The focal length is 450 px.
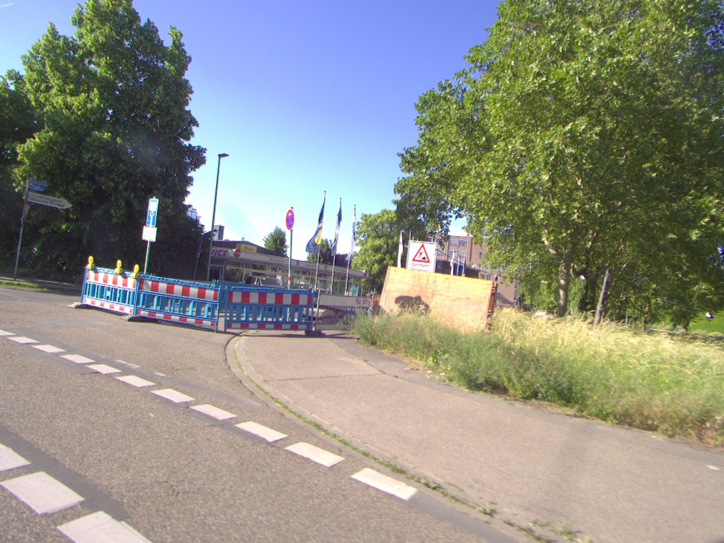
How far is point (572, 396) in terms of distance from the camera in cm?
631

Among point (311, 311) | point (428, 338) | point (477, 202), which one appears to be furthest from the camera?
point (477, 202)

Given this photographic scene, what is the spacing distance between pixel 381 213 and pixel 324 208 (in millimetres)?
32618

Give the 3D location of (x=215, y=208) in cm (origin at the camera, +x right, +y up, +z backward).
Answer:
(-764, 314, -2300)

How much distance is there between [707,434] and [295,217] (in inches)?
367

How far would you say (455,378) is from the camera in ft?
23.1

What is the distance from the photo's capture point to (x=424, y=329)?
10.5 m

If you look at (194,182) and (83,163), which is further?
(194,182)

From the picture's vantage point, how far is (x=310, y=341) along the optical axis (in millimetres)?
10035

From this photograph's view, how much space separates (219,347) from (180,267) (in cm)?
1483

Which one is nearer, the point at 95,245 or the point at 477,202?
the point at 477,202

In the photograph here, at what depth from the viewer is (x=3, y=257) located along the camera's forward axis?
19.3 metres

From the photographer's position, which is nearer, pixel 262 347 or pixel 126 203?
pixel 262 347

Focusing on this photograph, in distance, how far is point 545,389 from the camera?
6.47m

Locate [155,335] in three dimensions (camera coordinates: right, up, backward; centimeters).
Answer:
(-415, -125, -876)

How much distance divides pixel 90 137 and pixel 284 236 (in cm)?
5884

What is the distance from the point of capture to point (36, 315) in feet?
30.0

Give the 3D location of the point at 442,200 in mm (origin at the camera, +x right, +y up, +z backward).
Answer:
(3919, 3300, -22052)

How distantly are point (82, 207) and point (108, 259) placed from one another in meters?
2.53

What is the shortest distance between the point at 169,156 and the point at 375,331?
1640 centimetres

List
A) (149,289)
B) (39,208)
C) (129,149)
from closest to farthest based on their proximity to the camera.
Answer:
(149,289) → (39,208) → (129,149)

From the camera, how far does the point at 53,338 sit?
7077 mm

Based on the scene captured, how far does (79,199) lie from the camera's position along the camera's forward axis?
18252mm
